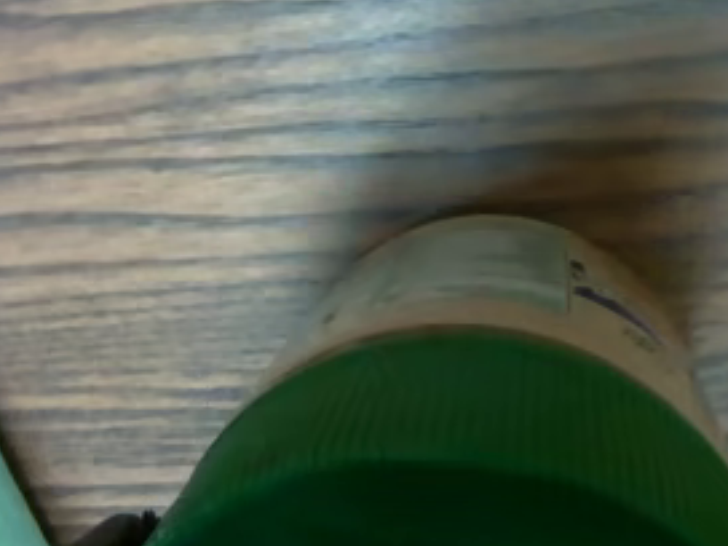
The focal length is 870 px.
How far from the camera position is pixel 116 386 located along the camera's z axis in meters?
0.170

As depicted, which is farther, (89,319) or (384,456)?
(89,319)

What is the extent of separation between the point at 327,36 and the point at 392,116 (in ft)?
0.055

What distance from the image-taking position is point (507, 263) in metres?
0.117

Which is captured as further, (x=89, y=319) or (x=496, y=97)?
(x=89, y=319)

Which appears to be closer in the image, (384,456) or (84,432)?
(384,456)

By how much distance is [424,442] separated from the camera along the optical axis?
6.8cm

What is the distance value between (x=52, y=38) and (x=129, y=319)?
5.1 centimetres

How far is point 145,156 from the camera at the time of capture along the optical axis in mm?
156

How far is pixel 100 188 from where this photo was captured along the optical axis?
159mm

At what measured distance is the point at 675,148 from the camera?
13.6 centimetres

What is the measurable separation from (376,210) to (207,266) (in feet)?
0.107

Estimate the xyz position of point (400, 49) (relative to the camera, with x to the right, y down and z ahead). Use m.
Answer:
(0.006, -0.036, 0.141)

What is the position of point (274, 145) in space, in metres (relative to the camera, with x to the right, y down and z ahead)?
(-0.015, -0.022, 0.150)

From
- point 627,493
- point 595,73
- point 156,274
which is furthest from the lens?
point 156,274

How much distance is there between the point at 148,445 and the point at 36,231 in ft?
0.147

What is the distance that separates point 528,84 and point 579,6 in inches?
0.57

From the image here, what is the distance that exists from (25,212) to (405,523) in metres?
0.119

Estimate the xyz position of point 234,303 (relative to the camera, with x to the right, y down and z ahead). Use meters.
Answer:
(-0.023, 0.005, 0.160)

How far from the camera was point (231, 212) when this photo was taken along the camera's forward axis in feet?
0.509

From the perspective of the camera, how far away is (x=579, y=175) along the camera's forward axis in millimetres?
140

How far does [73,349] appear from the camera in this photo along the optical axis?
0.556ft

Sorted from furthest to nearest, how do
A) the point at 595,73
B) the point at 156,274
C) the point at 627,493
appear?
1. the point at 156,274
2. the point at 595,73
3. the point at 627,493
